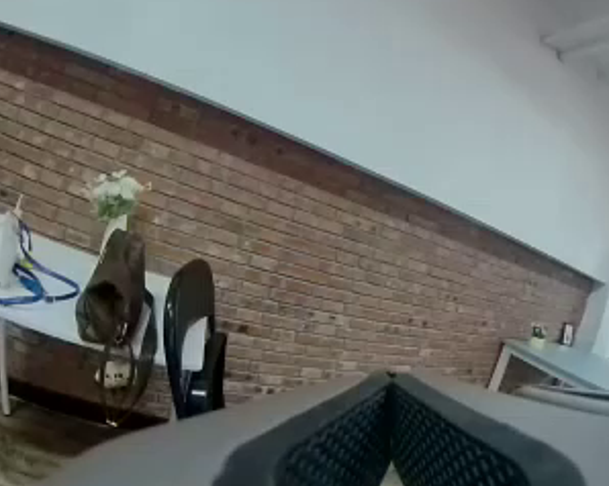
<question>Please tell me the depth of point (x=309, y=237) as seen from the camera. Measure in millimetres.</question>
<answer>Around 1346 millimetres.</answer>
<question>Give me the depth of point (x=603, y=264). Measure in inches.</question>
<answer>Roughly 74.1 inches from the viewpoint.</answer>
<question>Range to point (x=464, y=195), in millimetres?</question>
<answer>The depth is 1360 millimetres.</answer>
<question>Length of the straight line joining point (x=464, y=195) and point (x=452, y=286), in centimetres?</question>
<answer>55.6 centimetres</answer>
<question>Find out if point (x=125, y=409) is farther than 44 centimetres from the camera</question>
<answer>yep</answer>
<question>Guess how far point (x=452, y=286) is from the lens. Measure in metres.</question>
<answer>Its depth is about 1.600 metres.</answer>
